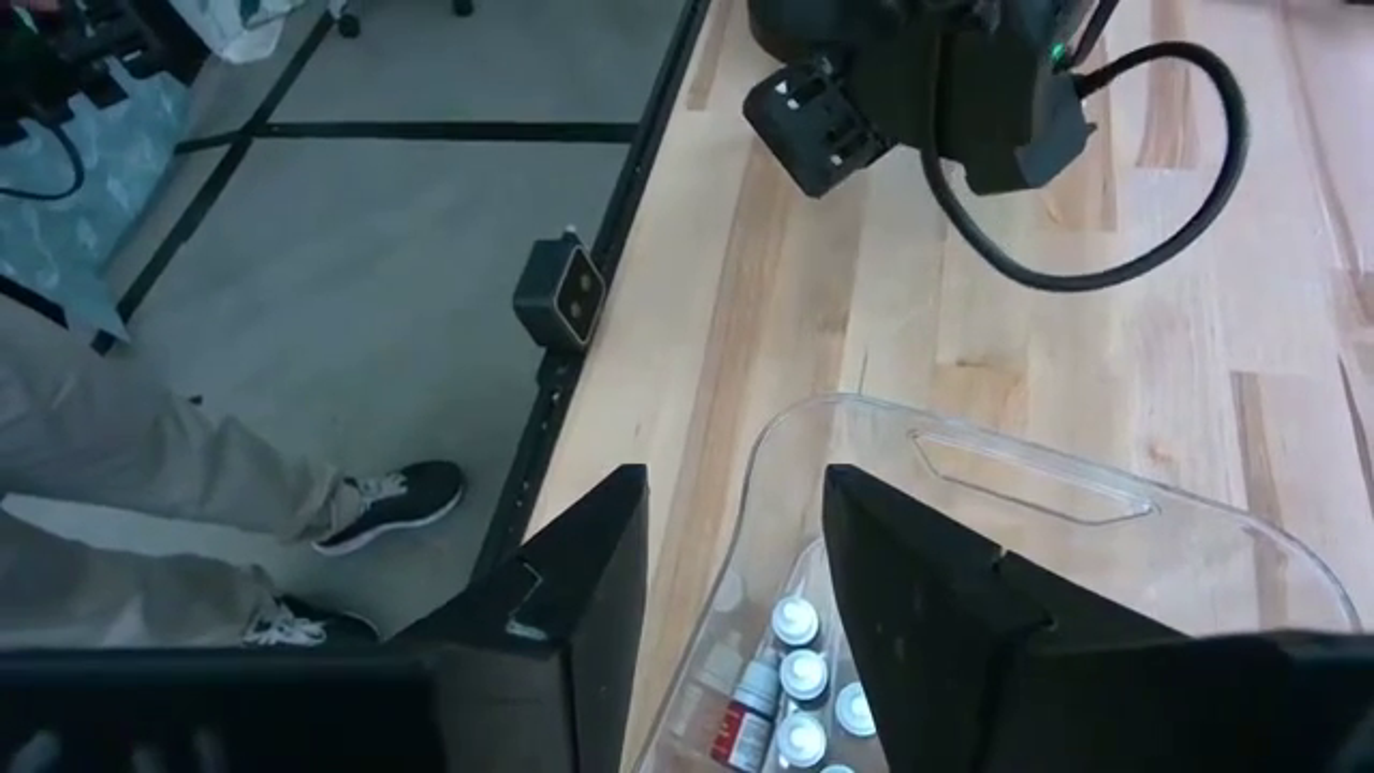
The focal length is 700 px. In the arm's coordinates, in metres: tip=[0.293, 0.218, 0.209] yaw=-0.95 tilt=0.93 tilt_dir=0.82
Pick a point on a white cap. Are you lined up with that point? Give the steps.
White cap: at (799, 737)
Spot straight below the gripper: (841, 686)
Gap right in the image ≈ -0.016 m
Gap up in the image ≈ -0.021 m
Image right, in the arm's axes = (cos(yaw), sin(yaw)) = (cos(-0.95), sin(-0.95)) = (0.582, -0.813)
Image up, in the arm's axes = (-sin(yaw), cos(yaw)) = (0.813, 0.582)
Move = gap right × image right + gap up × image up = -0.016 × (0.582, -0.813) + (-0.021) × (0.813, 0.582) = (-0.026, 0.001) m
Target = tip + move = (0.293, 0.218) + (-0.026, 0.001) = (0.267, 0.219) m
Distance to move = √((-0.026)² + 0.001²) = 0.026 m
Lined up (within 0.02 m)? 0.026 ≥ 0.02, so no
